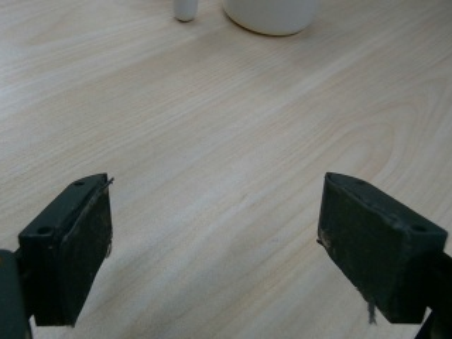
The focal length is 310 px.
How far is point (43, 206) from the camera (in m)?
0.13
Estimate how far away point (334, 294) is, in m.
0.12
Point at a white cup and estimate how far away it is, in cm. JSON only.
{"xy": [270, 17], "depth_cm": 20.8}
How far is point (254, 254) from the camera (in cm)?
12.6
